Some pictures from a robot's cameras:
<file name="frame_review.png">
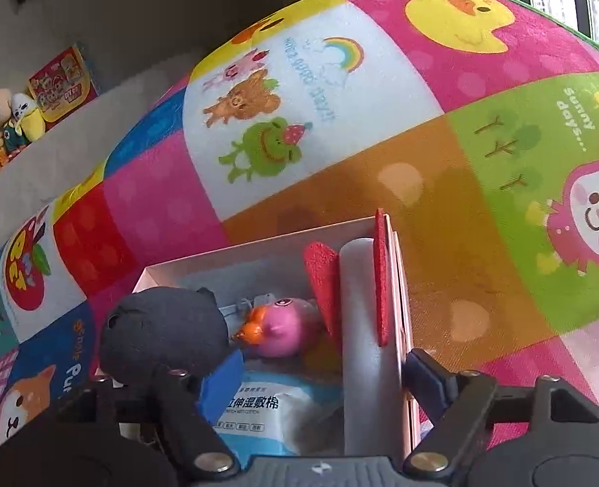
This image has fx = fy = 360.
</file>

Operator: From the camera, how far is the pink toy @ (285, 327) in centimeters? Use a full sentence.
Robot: Judging by eye, the pink toy @ (285, 327) is 20.2 centimetres from the camera.
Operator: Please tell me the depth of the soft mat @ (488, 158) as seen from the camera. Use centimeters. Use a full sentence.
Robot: In camera coordinates, the soft mat @ (488, 158) has a depth of 24.4 centimetres.
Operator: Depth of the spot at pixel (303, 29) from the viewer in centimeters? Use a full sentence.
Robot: In this image, the depth of the spot at pixel (303, 29) is roughly 32.5 centimetres.
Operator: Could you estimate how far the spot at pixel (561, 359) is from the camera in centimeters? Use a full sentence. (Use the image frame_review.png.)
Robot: The depth of the spot at pixel (561, 359) is 17.8 centimetres.
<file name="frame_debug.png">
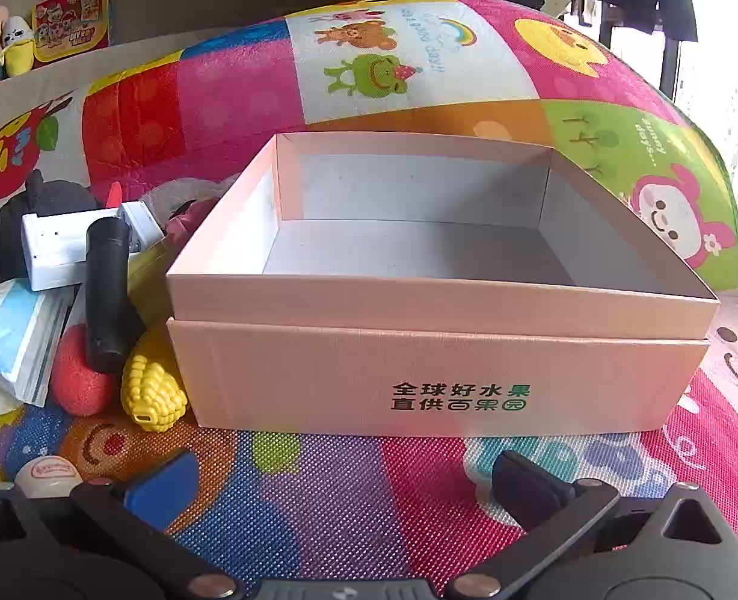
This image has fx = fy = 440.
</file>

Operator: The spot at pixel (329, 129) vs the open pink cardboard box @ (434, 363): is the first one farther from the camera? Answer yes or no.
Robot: Yes.
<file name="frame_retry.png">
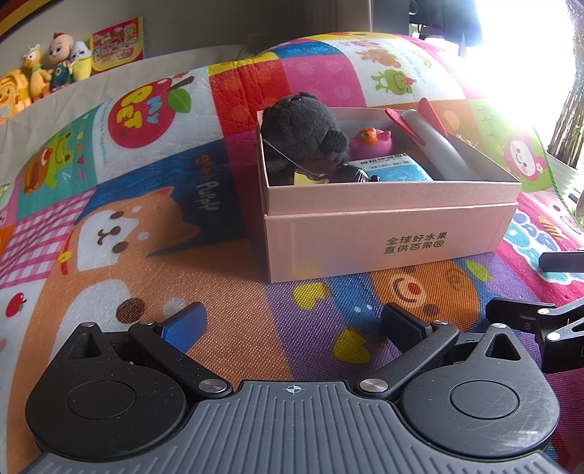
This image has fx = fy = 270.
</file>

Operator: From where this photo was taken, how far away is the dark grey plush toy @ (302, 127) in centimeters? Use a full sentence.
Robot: From the lens, the dark grey plush toy @ (302, 127) is about 20.4 centimetres away.
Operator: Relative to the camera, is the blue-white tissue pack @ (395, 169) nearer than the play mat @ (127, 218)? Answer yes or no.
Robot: Yes.
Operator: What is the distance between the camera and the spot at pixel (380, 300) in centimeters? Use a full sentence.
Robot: The estimated depth of the spot at pixel (380, 300) from the camera is 16.3 centimetres.
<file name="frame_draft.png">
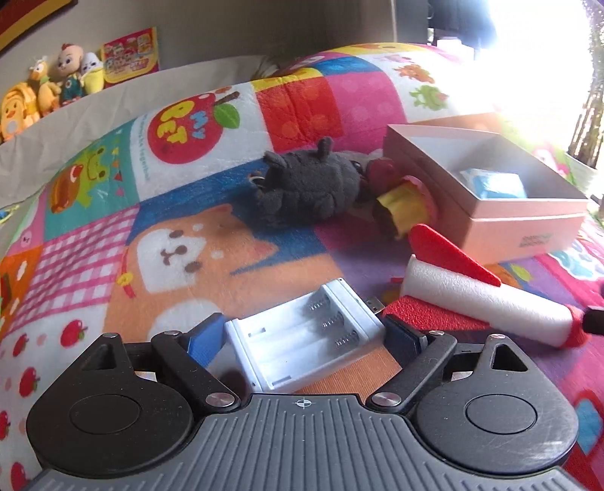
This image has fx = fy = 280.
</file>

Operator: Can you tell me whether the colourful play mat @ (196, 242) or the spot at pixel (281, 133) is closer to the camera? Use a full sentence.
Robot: Between the spot at pixel (281, 133) and the colourful play mat @ (196, 242), the nearer to the camera turns out to be the colourful play mat @ (196, 242).
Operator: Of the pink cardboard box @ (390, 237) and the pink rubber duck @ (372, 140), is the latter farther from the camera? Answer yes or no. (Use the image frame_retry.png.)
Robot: Yes.
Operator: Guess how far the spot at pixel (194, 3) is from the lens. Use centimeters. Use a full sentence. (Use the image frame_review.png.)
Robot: Seen from the camera, the spot at pixel (194, 3) lies at a depth of 86.5 centimetres.
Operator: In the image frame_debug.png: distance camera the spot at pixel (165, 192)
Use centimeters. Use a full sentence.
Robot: The spot at pixel (165, 192) sits 33.6 centimetres from the camera.
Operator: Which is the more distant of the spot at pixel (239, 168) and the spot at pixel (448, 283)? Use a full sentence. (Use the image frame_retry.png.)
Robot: As for the spot at pixel (239, 168) and the spot at pixel (448, 283), the farther away is the spot at pixel (239, 168).
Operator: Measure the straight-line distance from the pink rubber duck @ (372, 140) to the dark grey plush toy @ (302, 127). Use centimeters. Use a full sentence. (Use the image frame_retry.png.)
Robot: As the crow flies, the pink rubber duck @ (372, 140) to the dark grey plush toy @ (302, 127) is 8.4 centimetres.
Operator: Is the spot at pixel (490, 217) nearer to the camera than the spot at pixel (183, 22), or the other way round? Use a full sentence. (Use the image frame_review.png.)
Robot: Between the spot at pixel (490, 217) and the spot at pixel (183, 22), the nearer to the camera turns out to be the spot at pixel (490, 217).
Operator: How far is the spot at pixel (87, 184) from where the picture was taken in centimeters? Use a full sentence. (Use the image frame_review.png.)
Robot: The distance from the camera to the spot at pixel (87, 184) is 33.8 centimetres.
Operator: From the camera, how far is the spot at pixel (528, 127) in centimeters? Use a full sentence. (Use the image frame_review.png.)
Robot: The z-distance from the camera to the spot at pixel (528, 127) is 23.4 centimetres.
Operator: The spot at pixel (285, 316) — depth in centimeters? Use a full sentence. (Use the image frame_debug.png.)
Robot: The picture puts the spot at pixel (285, 316) at a depth of 13.4 centimetres.
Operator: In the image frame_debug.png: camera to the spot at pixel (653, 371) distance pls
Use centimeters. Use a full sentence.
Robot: In camera coordinates, the spot at pixel (653, 371) has a depth of 14.5 centimetres.
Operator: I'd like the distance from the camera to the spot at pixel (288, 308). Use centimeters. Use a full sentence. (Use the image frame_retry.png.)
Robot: From where the picture was taken, the spot at pixel (288, 308) is about 15.9 centimetres away.
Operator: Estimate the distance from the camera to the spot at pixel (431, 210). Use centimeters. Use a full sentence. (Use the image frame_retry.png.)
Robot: The depth of the spot at pixel (431, 210) is 15.5 centimetres.
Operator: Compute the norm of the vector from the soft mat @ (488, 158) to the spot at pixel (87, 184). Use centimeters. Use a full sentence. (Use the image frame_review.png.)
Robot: The soft mat @ (488, 158) and the spot at pixel (87, 184) sit about 37.8 centimetres from each other.
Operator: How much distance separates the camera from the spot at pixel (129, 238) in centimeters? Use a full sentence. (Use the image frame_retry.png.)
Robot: Looking through the camera, the spot at pixel (129, 238) is about 21.7 centimetres away.
